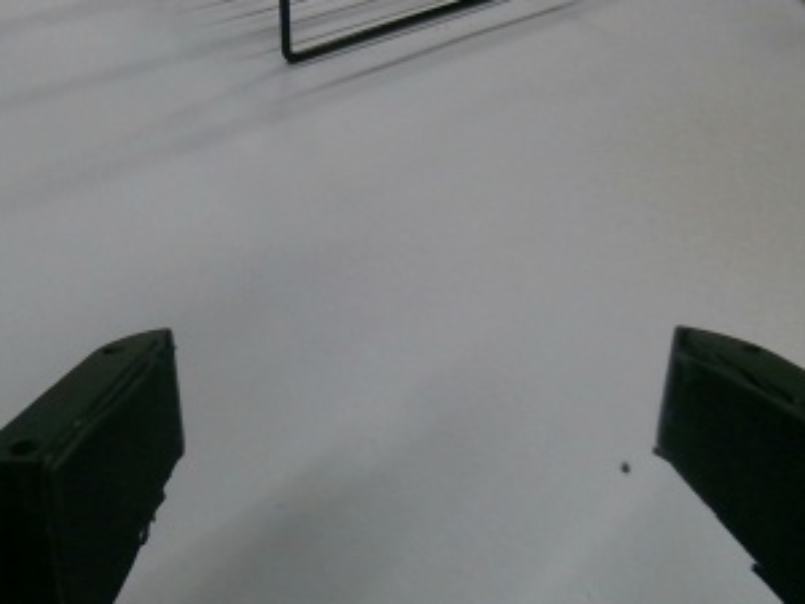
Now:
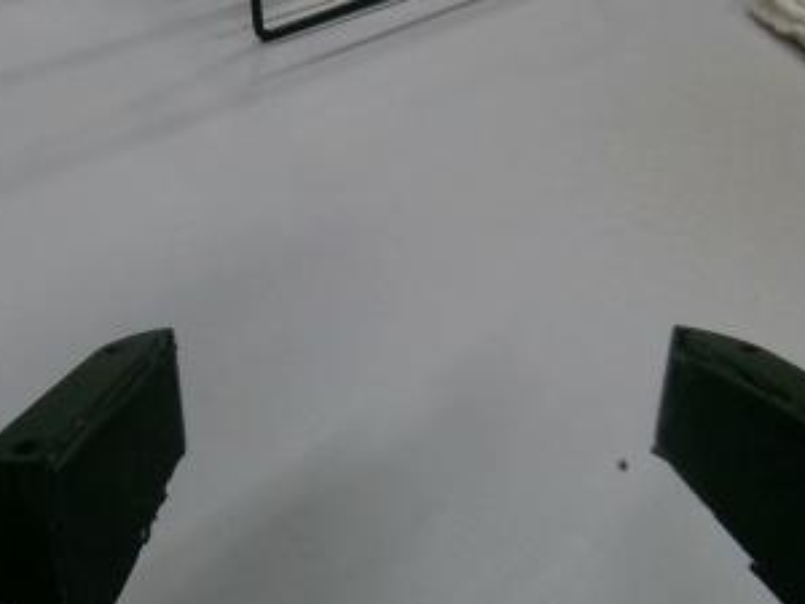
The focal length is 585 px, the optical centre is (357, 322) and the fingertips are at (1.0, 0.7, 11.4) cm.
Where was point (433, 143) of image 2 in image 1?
[452, 159]
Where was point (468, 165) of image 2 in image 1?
[484, 179]
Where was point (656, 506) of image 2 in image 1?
[658, 508]
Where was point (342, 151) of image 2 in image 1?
[367, 166]
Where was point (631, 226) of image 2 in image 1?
[640, 237]
